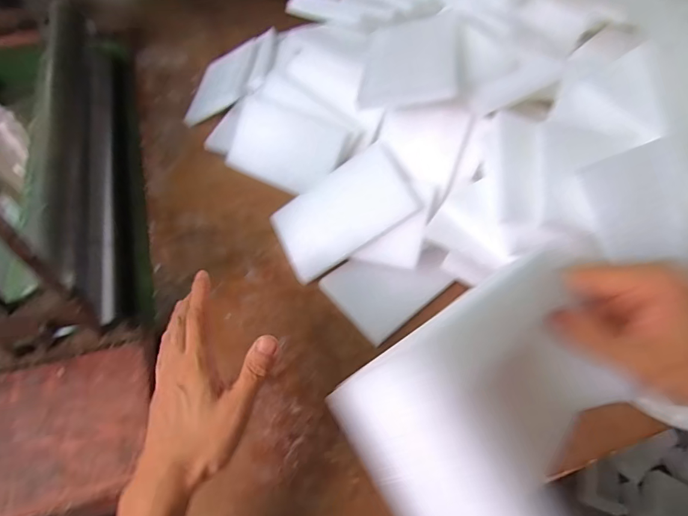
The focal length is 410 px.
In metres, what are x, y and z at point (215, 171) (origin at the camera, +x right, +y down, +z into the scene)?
(-0.199, -0.135, 0.640)

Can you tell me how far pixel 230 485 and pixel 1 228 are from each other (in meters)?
0.29

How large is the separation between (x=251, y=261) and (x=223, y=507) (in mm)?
288

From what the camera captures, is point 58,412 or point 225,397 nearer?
point 225,397

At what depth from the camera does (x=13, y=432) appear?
40.4cm

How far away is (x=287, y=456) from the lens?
16.48 inches

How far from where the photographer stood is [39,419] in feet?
1.35

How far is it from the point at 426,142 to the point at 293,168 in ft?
0.68

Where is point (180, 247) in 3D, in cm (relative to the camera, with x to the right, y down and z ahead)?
(-22.5, -1.5, 56.9)

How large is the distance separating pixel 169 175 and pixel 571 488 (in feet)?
4.13

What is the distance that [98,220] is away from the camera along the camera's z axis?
586 mm

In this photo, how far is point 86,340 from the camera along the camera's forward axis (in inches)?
17.53

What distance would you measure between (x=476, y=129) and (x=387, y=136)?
11.0 cm

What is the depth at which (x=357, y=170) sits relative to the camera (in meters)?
0.54

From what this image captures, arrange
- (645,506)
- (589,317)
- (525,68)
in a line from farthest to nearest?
(645,506) → (525,68) → (589,317)

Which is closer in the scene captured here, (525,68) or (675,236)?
(675,236)

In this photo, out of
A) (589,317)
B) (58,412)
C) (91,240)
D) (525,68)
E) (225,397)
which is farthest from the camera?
(91,240)

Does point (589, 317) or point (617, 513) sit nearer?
point (589, 317)

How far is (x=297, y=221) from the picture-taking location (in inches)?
21.20

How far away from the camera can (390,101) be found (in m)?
0.46

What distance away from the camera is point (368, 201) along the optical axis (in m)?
0.53

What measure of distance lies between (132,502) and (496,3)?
0.60 metres

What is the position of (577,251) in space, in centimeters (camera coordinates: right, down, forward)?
(20.3, -0.6, 34.8)
